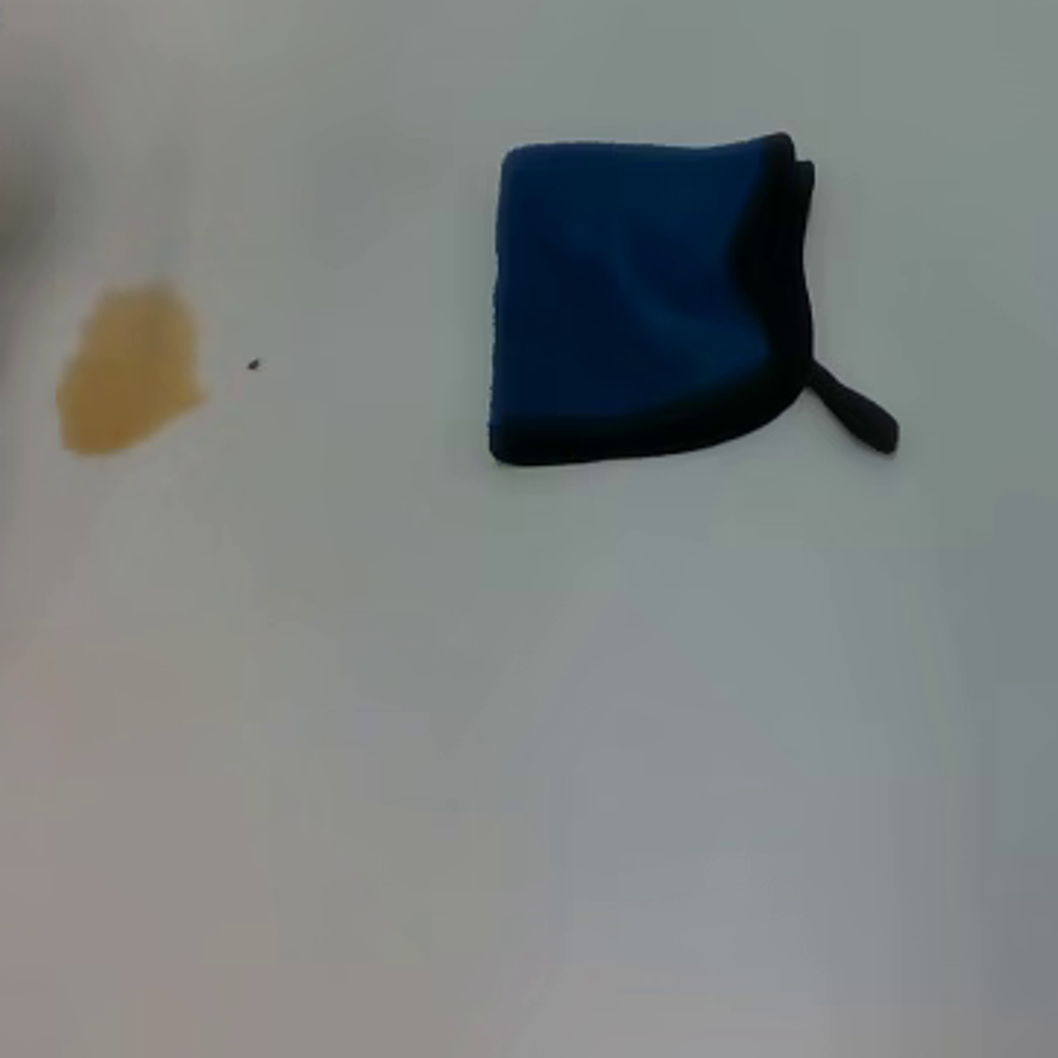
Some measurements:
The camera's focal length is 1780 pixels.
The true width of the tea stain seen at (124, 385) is 44 millimetres.
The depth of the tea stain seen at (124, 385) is 602 millimetres.
